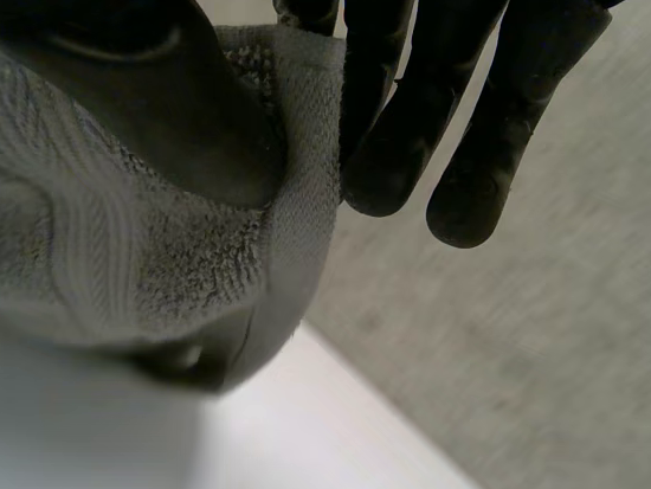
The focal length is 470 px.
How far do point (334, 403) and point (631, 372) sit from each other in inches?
14.06

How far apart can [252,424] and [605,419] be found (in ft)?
1.396

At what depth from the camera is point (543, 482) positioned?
1.941ft

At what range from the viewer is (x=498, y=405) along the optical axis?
61.3cm

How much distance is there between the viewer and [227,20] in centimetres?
79.0

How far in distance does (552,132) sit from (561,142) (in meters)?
0.018

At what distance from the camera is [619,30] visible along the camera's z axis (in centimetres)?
57.0

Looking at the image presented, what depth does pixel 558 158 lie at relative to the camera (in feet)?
1.946

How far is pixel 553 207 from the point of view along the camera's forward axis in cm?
59.4

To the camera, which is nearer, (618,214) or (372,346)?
(618,214)

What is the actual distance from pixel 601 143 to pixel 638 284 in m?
0.175

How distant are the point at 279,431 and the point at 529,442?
33.6 centimetres

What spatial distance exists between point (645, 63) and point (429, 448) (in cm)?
55.1

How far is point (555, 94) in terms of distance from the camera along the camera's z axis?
1.955ft

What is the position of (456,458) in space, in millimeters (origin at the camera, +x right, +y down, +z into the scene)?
(177, 290, 632)

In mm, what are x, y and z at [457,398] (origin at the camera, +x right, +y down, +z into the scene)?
(178, 208, 633)

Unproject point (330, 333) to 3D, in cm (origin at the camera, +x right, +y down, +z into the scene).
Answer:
(0.8, 13.4, 70.4)

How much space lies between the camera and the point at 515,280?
609mm

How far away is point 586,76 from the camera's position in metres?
0.583
